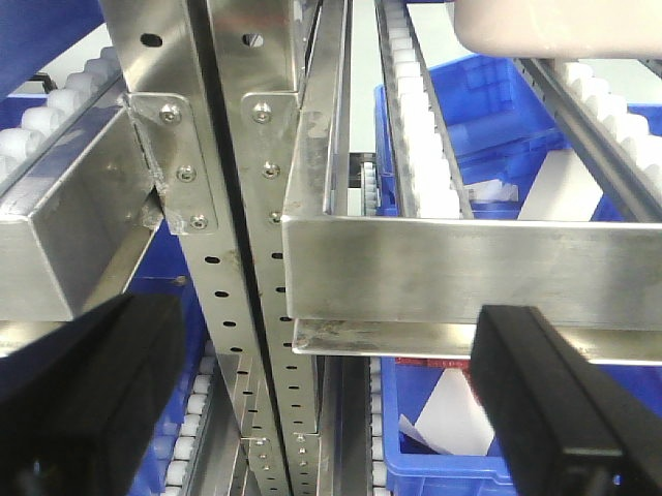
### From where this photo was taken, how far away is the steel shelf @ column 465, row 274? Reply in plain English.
That's 25.4 centimetres.

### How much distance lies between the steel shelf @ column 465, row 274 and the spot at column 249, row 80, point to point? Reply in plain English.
Close to 17.6 centimetres.

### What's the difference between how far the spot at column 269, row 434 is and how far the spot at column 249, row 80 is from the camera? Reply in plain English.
About 42.8 centimetres further away.

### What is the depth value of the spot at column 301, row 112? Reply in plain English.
Around 32.8 centimetres.

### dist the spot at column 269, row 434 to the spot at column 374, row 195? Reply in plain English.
They're about 77.5 centimetres apart.

